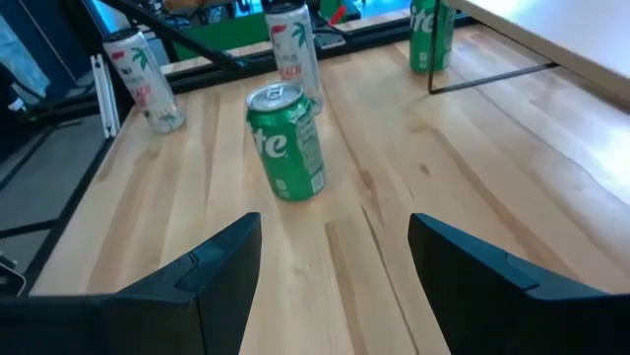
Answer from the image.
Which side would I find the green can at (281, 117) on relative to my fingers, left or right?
It's left for the green can at (281, 117).
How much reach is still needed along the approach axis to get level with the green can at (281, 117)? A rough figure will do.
Estimated 8 in.
